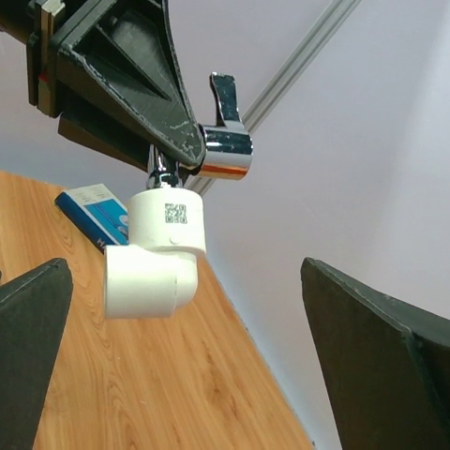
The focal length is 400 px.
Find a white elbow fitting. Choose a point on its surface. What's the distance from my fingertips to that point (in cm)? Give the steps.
Where the fingertips would meet: pixel (173, 271), depth ≈ 14.9 cm
White elbow fitting: pixel (151, 277), depth ≈ 17.1 cm
Ahead = object depth − fingertip depth = 17.1 − 14.9 = 2.2 cm
Right of the fingertips ≈ -1.0 cm
Down from the fingertips ≈ 0.5 cm
Distance = √(ahead² + right² + down²) = √(2.2² + (-1.0)² + 0.5²) = 2.5 cm
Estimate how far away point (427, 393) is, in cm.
7.3
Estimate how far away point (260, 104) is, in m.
0.872
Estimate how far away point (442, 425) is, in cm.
6.9
